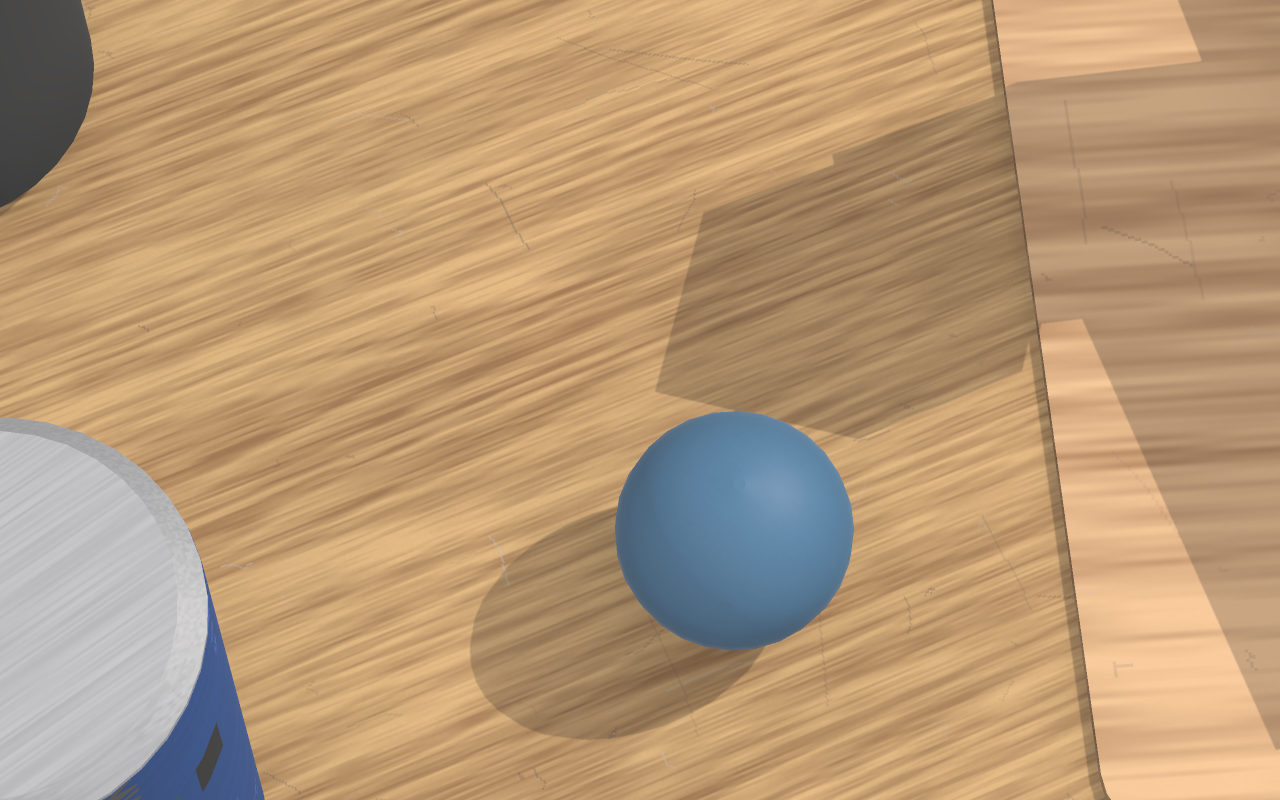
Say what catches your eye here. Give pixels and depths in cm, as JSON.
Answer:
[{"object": "ball", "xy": [734, 530], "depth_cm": 60.3}]

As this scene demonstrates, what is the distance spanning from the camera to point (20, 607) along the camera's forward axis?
1.670 feet

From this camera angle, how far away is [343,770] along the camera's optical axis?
0.627 m

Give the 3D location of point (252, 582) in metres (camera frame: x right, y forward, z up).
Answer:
(-0.071, 0.642, -0.034)

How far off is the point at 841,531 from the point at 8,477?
0.162 metres

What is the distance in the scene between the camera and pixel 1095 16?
2.270 feet

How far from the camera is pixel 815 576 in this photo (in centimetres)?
61.0

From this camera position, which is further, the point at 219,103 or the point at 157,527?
the point at 219,103

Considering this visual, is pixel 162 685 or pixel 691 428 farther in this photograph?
pixel 691 428

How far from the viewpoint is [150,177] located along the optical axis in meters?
0.676

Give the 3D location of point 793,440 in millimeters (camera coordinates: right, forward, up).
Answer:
(27, 615, -7)

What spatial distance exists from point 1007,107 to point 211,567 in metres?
0.180

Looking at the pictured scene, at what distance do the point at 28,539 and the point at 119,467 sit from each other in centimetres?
1.8

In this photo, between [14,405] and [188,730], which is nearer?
[188,730]

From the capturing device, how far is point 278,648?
637mm

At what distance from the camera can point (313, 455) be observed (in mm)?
652

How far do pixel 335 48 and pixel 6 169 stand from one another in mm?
72

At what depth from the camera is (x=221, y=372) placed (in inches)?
25.95
